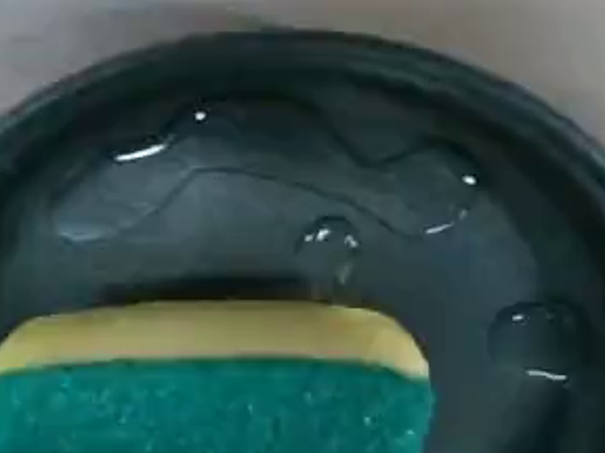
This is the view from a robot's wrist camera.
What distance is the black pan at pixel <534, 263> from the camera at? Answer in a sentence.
The z-distance from the camera to the black pan at pixel <534, 263> is 167 millimetres.
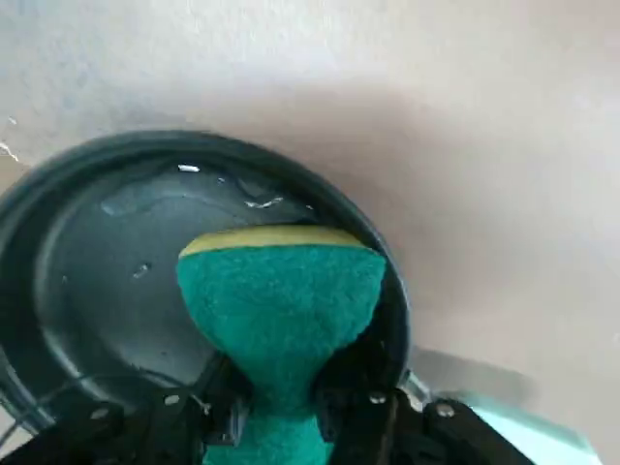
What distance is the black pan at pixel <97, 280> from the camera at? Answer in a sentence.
The z-distance from the camera to the black pan at pixel <97, 280> is 158 millimetres.
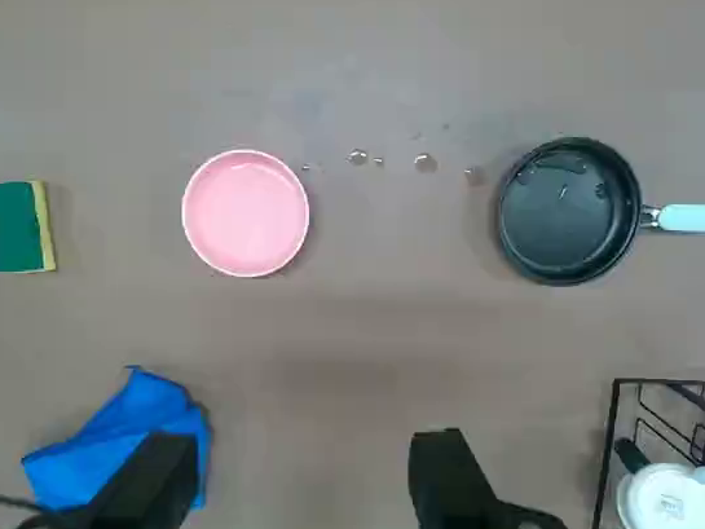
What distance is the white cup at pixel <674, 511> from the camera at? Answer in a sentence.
The z-distance from the camera to the white cup at pixel <674, 511> is 510 millimetres.
